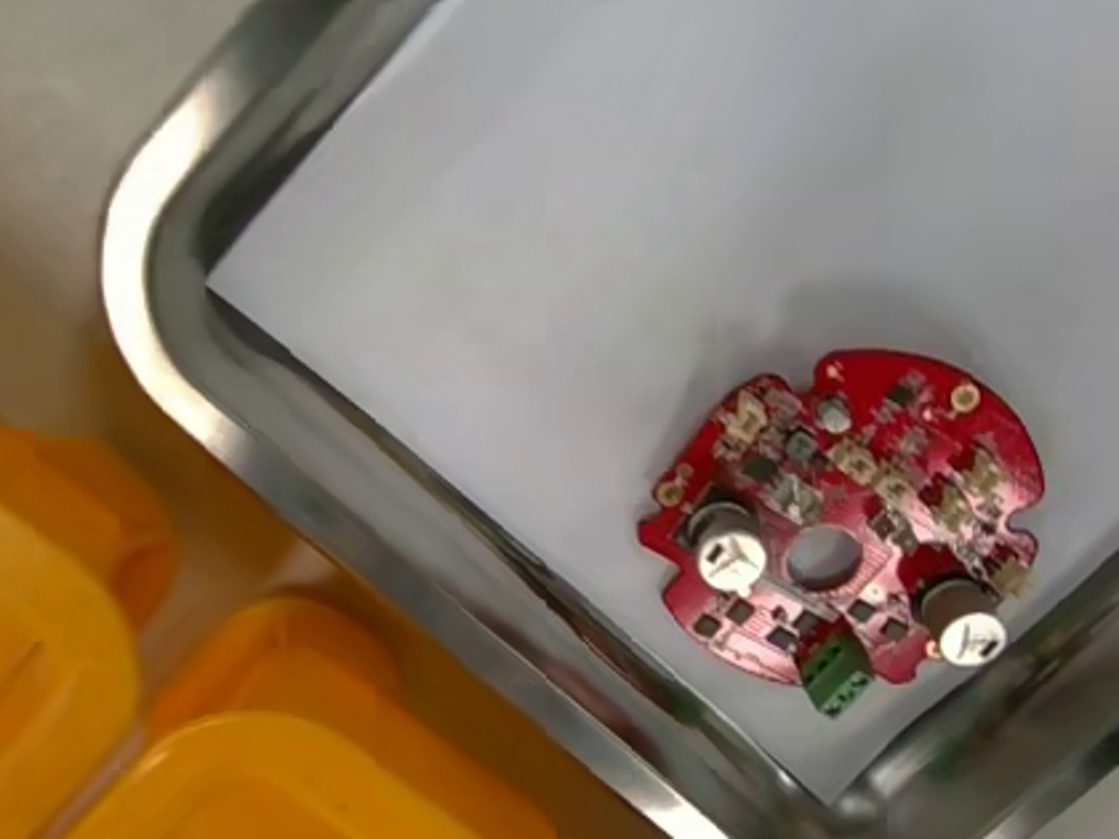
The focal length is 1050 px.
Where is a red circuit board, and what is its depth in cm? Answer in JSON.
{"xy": [917, 470], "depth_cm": 24.2}
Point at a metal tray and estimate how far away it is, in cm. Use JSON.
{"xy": [971, 776], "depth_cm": 26.7}
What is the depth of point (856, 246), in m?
0.24
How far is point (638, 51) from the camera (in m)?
0.22
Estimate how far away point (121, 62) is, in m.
0.22
